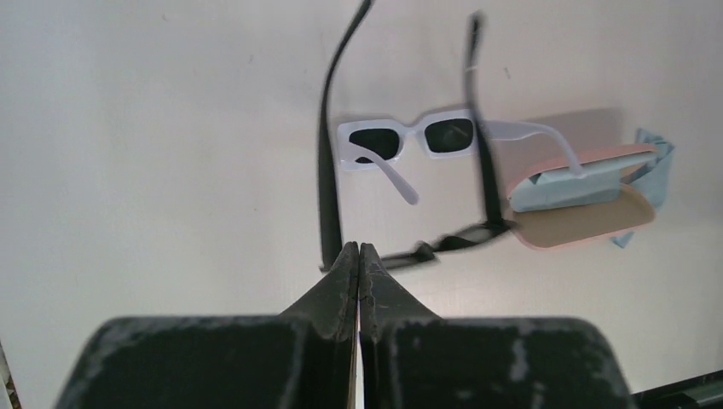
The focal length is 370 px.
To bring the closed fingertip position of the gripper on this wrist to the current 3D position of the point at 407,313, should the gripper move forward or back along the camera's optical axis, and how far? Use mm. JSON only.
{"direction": "back", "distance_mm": 70}

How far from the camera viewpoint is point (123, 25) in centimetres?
28.8

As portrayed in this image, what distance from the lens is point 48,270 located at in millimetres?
308

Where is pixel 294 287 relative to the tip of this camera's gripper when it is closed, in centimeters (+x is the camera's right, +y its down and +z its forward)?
(-6.6, 6.1, 21.0)

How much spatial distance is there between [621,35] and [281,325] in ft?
1.614

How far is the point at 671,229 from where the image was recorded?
45.4cm

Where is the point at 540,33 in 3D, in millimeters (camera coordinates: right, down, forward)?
(177, -175, 367)

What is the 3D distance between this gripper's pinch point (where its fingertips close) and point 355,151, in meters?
0.210

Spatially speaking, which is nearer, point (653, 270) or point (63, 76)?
point (63, 76)

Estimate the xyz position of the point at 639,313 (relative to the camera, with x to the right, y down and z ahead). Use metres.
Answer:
(0.354, 0.136, 0.469)

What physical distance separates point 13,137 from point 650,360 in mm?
739

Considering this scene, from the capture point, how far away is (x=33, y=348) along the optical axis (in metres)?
0.318

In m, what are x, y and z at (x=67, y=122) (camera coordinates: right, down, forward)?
(-0.238, -0.069, 0.291)

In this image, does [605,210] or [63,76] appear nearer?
[63,76]

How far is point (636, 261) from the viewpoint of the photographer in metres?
0.451

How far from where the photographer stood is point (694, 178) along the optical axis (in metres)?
0.446

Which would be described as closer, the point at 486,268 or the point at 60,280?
the point at 60,280

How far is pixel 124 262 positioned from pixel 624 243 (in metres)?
0.533

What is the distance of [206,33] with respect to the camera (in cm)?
30.2

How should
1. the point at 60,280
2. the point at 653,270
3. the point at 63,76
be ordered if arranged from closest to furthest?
the point at 63,76 → the point at 60,280 → the point at 653,270

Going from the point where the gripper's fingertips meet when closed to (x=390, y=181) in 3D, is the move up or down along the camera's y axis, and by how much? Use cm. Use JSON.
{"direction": "up", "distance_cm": 4.3}

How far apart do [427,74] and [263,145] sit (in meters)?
0.168

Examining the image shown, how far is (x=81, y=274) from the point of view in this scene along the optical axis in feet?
1.032

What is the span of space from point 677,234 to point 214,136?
1.806 feet

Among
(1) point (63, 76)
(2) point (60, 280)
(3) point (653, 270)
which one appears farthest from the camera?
(3) point (653, 270)

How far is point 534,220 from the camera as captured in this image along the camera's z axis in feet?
1.247

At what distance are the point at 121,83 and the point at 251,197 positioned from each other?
0.448 ft
